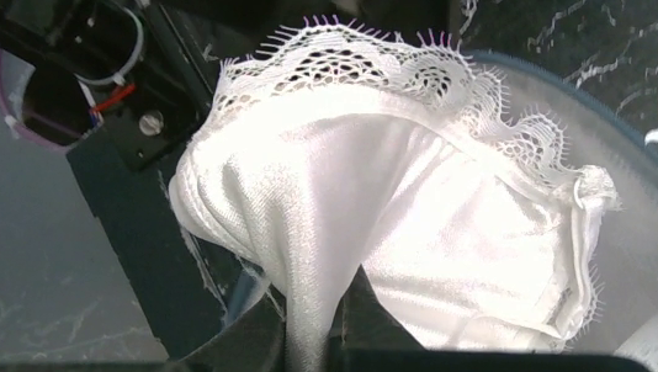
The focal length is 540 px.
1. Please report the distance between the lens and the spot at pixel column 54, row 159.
about 0.432 m
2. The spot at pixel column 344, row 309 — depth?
about 0.101 m
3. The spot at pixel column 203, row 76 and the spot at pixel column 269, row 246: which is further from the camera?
the spot at pixel column 203, row 76
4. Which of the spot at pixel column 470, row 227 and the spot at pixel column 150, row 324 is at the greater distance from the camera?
the spot at pixel column 150, row 324
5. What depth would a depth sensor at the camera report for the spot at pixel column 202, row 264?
about 0.367 m
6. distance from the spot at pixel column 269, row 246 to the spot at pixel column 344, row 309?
about 0.019 m
